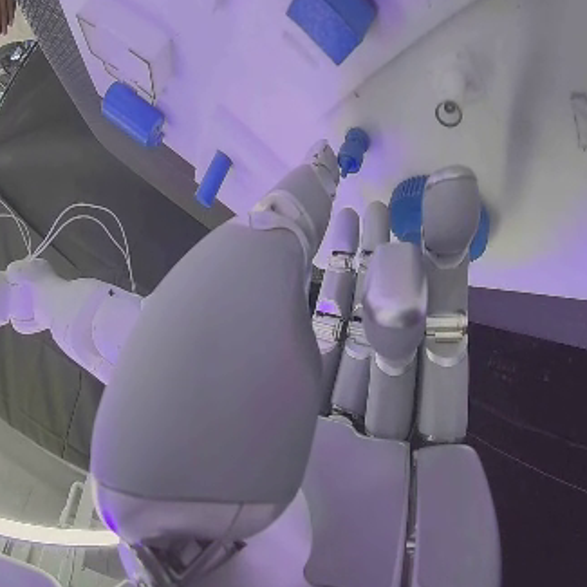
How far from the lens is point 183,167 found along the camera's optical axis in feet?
1.066

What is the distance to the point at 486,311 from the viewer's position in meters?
0.202

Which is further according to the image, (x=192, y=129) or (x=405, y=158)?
(x=192, y=129)

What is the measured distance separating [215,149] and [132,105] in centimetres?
9.7

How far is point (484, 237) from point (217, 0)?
161 mm

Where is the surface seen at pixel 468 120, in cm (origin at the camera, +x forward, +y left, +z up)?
(7.5, -7.2, 5.4)

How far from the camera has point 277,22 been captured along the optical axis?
76 mm

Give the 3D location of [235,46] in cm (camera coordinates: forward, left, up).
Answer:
(9.8, 2.9, 10.1)

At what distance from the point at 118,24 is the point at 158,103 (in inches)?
3.77

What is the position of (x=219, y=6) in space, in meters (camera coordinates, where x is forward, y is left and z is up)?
(0.077, 0.032, 0.103)

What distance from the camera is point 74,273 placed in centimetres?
82.1

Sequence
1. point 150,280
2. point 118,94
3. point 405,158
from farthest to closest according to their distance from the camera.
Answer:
1. point 150,280
2. point 118,94
3. point 405,158

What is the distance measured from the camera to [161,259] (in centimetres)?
99.0

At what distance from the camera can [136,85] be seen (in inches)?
5.79

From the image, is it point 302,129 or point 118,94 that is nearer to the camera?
point 302,129

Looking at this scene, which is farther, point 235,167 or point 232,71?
point 235,167

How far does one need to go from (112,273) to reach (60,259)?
0.861 ft

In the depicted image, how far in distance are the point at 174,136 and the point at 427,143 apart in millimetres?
249

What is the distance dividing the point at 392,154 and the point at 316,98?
0.047 meters

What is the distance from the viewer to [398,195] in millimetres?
135

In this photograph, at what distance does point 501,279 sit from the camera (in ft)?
0.460

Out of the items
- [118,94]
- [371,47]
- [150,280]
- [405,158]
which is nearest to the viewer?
[371,47]

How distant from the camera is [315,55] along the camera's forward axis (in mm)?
83
